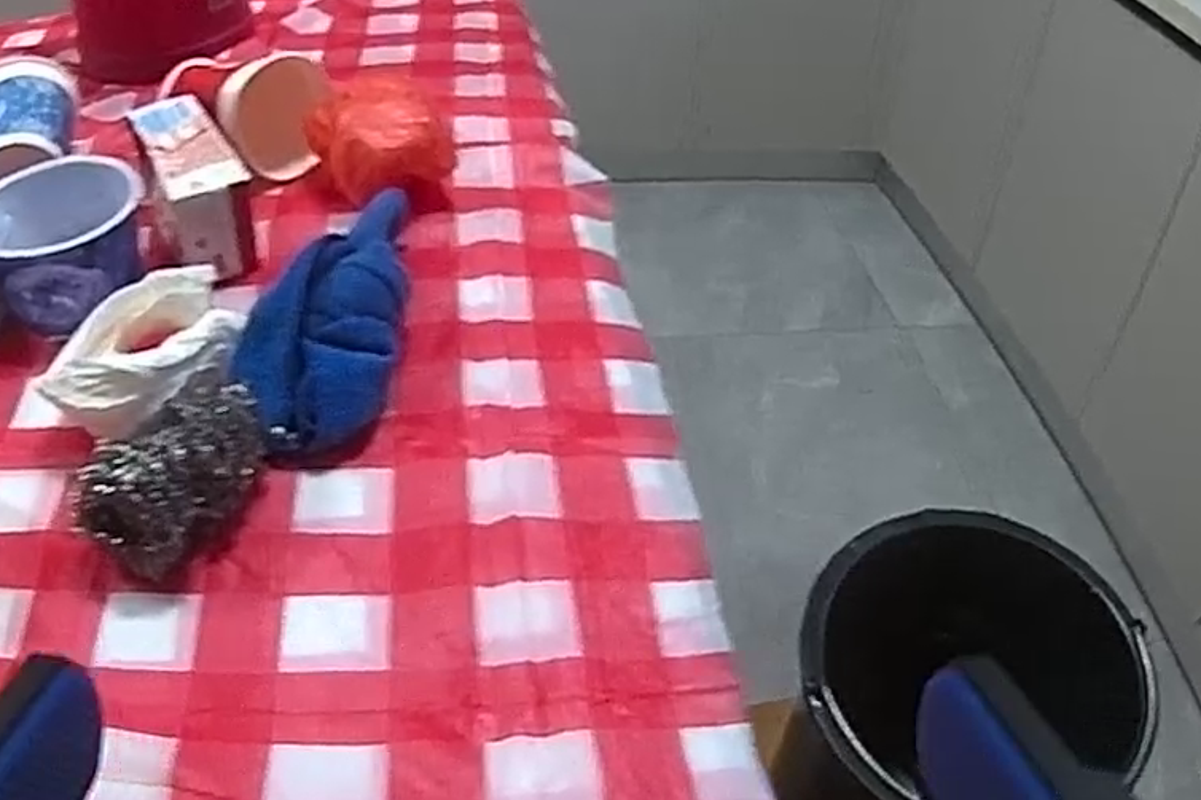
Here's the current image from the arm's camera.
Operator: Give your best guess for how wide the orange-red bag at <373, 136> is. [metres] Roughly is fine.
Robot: 0.06
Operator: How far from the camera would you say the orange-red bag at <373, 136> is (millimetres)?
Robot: 447
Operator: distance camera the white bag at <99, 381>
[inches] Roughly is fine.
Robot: 13
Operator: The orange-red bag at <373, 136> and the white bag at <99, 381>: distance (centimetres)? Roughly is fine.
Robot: 18
